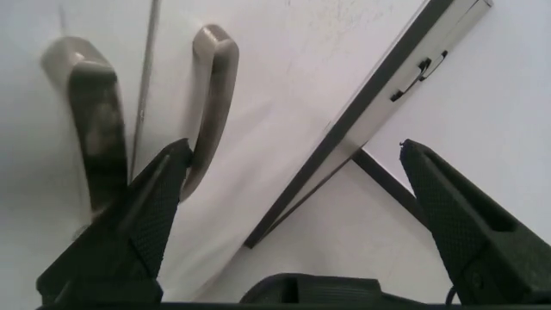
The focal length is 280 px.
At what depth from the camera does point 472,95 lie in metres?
0.99

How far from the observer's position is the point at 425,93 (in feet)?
3.54

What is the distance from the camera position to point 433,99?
42.68 inches

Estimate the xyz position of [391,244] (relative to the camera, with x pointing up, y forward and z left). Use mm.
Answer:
(-333, 1083, -460)

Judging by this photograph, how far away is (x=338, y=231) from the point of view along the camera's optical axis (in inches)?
39.78

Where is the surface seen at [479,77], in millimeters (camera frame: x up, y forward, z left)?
(279, 958, -716)

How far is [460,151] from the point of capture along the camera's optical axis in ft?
3.56

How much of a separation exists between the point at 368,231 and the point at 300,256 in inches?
13.85

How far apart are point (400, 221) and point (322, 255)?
1.581 ft

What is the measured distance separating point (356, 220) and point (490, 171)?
0.52 metres

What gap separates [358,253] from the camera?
978 mm

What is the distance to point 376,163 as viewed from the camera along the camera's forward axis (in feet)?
4.31

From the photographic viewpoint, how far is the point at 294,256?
0.86 metres

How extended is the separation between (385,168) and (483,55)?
1.857 ft

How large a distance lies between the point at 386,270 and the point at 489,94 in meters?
0.71

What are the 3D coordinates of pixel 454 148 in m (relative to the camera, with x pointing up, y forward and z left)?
(0.038, 1.096, -0.714)

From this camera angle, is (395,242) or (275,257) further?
(395,242)

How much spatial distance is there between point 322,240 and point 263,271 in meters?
0.26

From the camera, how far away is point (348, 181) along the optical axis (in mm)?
1227
